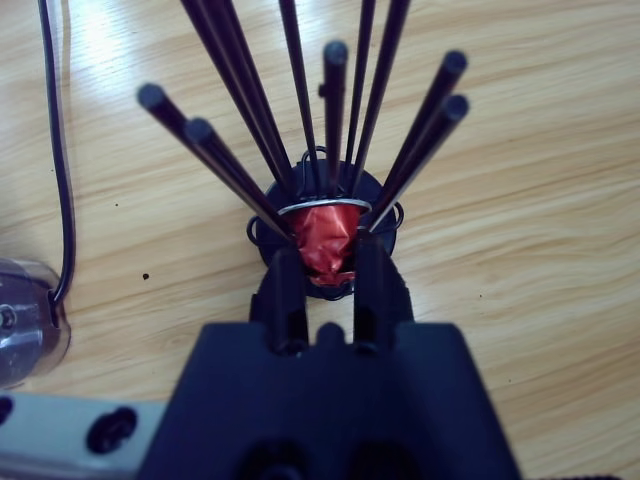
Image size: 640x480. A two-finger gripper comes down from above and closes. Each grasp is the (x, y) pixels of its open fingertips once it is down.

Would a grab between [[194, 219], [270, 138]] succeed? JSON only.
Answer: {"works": true}

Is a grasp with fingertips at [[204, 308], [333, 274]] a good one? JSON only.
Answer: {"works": false, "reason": "misses"}

